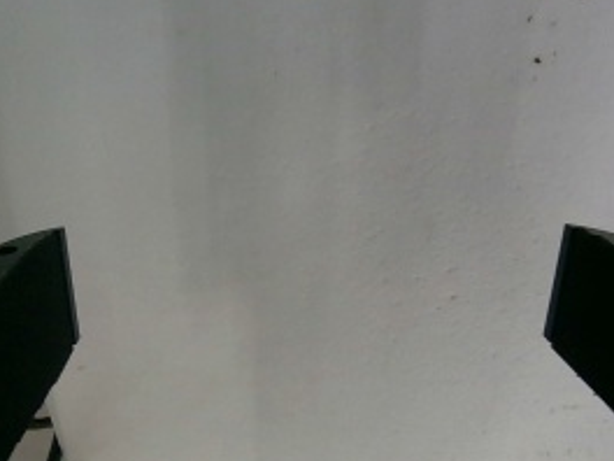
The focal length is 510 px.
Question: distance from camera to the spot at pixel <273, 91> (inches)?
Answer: 6.2 inches

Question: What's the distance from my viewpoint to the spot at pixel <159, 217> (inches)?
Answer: 6.7 inches

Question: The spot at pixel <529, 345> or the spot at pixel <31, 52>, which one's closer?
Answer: the spot at pixel <31, 52>

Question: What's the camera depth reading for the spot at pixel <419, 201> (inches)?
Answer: 6.9 inches

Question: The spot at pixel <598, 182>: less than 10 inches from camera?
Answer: yes

